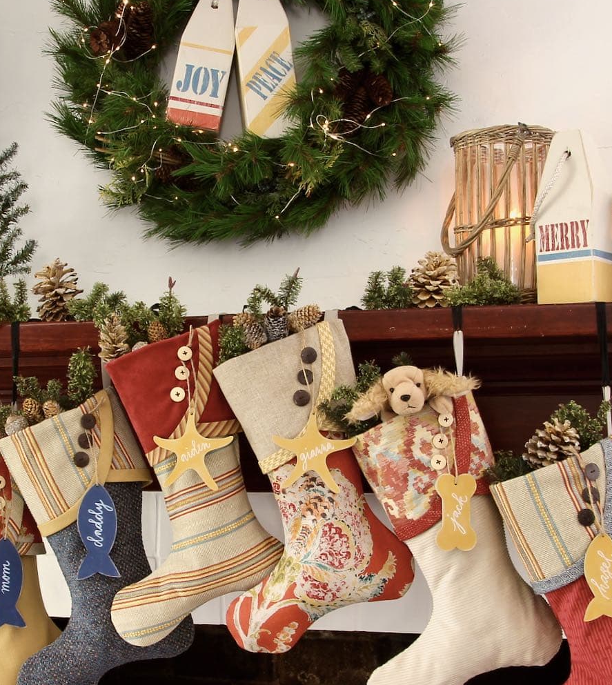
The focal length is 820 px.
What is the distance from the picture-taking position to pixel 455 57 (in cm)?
145

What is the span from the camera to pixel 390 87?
4.56 feet

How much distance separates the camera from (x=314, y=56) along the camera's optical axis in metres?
1.44

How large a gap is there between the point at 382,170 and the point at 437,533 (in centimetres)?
63

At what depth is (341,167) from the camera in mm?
1405

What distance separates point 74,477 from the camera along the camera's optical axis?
4.14 ft

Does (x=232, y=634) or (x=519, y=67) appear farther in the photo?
(x=519, y=67)

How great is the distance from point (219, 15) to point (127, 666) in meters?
1.31

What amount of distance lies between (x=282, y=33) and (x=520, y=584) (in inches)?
39.7

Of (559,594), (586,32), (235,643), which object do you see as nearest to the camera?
(559,594)

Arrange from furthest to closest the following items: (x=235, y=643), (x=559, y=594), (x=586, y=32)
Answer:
(x=235, y=643)
(x=586, y=32)
(x=559, y=594)

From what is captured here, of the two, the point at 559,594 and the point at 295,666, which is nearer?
the point at 559,594

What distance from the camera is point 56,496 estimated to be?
1.25 metres

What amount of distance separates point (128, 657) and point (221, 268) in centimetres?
70

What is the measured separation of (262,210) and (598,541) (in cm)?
77

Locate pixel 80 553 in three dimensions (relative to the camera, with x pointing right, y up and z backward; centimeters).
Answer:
(-35, -33, -127)

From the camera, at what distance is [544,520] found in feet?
3.52

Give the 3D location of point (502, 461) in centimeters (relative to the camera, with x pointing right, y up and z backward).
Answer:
(27, -16, -113)

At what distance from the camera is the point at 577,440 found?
1.09 metres

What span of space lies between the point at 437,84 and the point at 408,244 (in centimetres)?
28

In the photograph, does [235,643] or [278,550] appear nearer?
[278,550]

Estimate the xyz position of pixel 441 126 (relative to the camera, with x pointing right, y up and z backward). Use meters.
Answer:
(0.24, 0.38, -1.45)

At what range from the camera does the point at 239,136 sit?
148 centimetres
